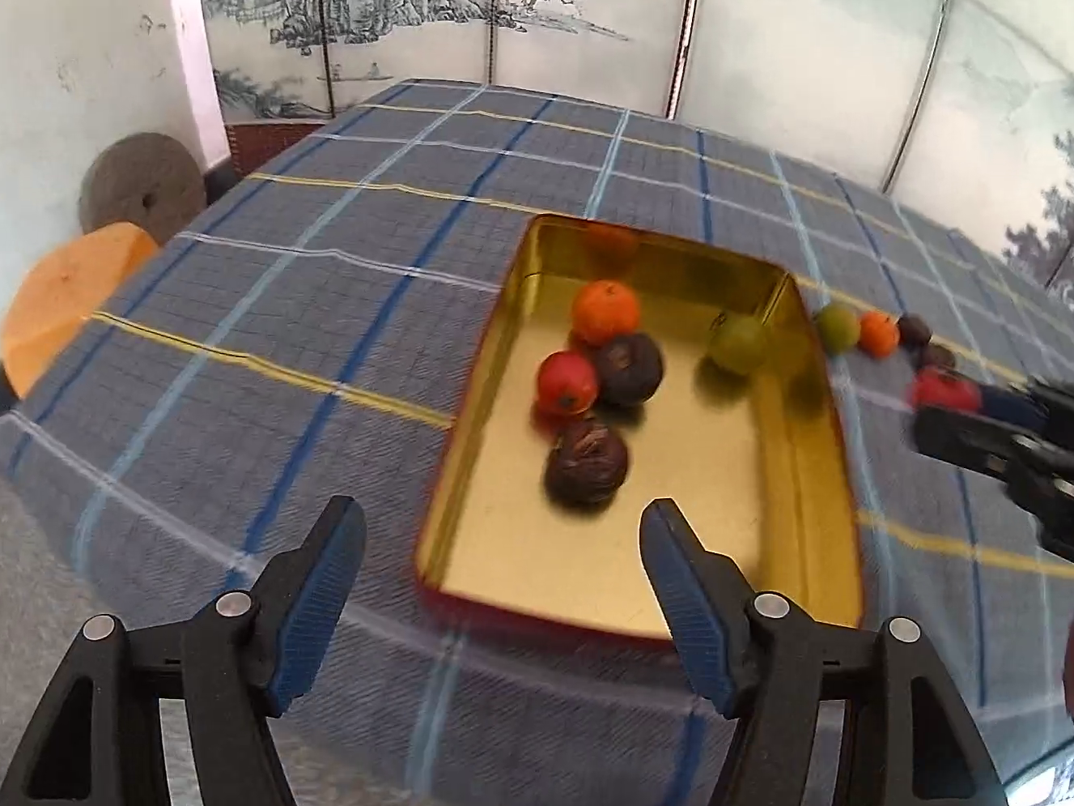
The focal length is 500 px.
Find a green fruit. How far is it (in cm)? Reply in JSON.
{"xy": [837, 324], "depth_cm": 28.1}
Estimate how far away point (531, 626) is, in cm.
14.9
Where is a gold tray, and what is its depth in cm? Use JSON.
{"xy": [747, 455], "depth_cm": 24.3}
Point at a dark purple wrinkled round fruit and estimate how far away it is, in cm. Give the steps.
Location: (589, 455)
Edges: (570, 504), (605, 424)
Apparent size = √((605 − 570)² + (504 − 424)²) = 87 px
Physical size ≈ 4.0 cm
Distance = focal length × physical size / apparent size = 500 × 4.0 / 87 = 23.0 cm
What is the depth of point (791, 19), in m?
0.612
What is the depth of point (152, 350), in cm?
28.0
